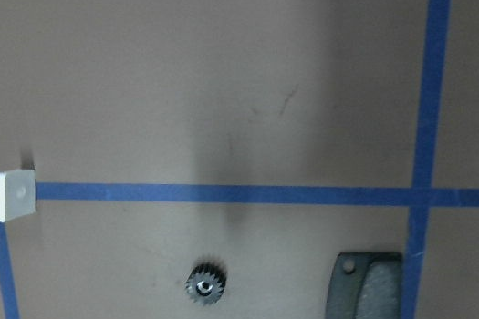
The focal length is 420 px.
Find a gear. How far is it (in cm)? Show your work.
Location: (206, 281)
Opposite edges: (197, 301), (215, 265)
Apparent size = √((215 − 197)² + (301 − 265)²) = 40 px
Real size ≈ 2.6 cm
Depth = focal length × real size ÷ apparent size = 420 × 2.6 ÷ 40 = 27.3 cm
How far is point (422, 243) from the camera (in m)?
0.243
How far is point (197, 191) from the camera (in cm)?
24.8
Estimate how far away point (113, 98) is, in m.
0.240
